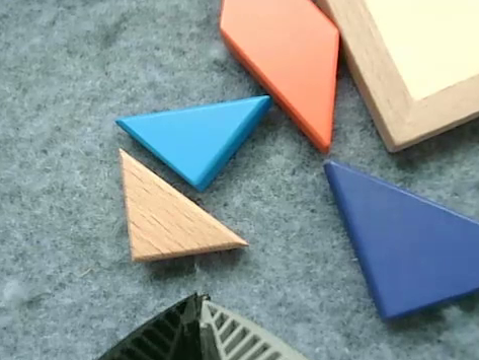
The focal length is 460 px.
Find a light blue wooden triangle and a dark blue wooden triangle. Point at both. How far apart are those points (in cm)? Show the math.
Light blue wooden triangle: at (201, 136), depth ≈ 13.4 cm
Dark blue wooden triangle: at (417, 246), depth ≈ 12.2 cm
Difference across the image ≈ 6.7 cm
Depth difference = 13.4 - 12.2 = 1.2 cm
Distance = √(difference across the image² + depth difference²) = √(6.7² + 1.2²) = 6.8 cm
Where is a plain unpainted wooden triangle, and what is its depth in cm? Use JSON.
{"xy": [166, 216], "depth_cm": 13.3}
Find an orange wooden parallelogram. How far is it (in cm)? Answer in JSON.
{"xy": [285, 53], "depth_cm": 13.2}
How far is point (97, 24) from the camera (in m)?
0.15
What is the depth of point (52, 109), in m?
0.15
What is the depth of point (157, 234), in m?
0.13
